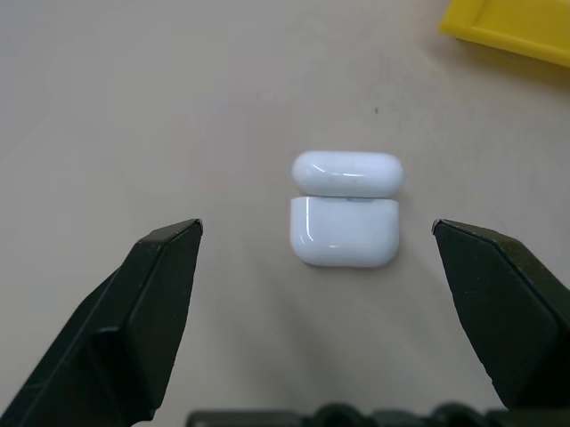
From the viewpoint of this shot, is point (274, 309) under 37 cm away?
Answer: Yes.
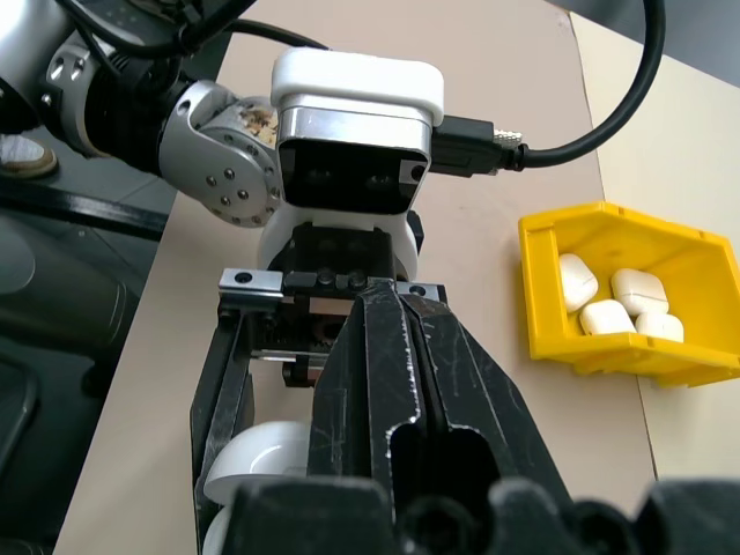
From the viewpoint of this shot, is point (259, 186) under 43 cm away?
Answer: Yes.
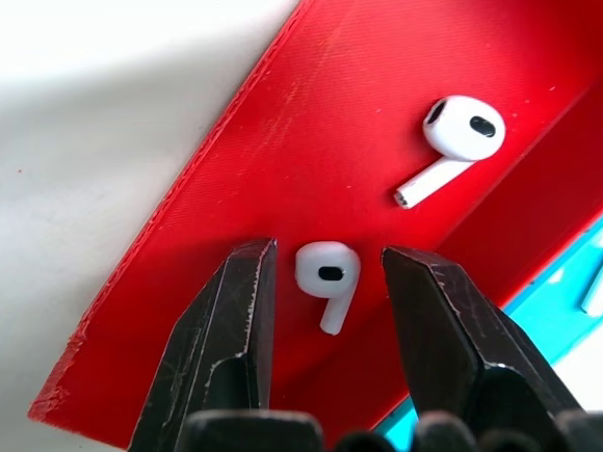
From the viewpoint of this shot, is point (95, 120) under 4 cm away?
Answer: No.
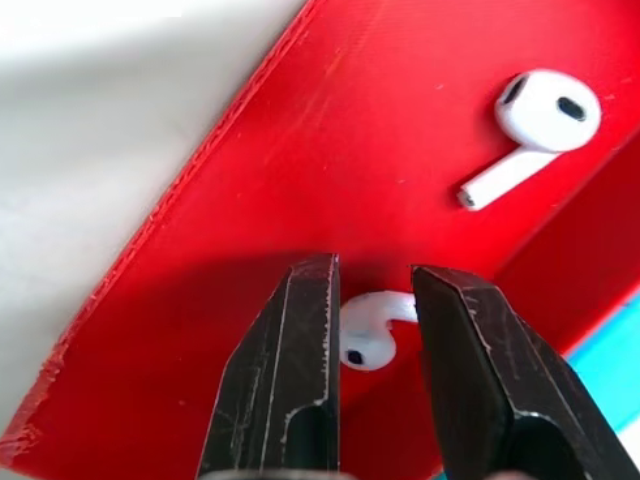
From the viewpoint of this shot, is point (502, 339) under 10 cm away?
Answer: Yes.
